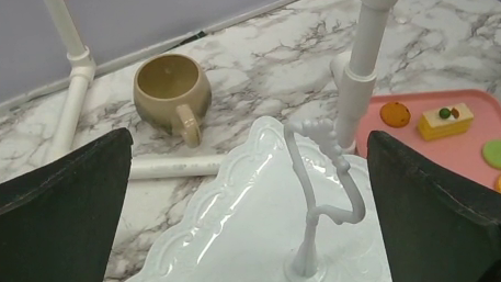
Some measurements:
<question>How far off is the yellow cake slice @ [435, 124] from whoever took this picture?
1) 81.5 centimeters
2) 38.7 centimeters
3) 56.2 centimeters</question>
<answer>3</answer>
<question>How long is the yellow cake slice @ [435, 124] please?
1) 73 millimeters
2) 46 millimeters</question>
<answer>1</answer>
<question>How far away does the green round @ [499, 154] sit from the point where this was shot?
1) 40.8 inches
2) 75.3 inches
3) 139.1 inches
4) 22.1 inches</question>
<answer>4</answer>
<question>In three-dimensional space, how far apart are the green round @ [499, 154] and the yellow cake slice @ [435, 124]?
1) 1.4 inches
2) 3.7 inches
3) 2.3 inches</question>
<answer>2</answer>
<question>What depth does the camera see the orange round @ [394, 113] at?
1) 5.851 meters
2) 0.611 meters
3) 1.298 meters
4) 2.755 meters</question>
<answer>2</answer>
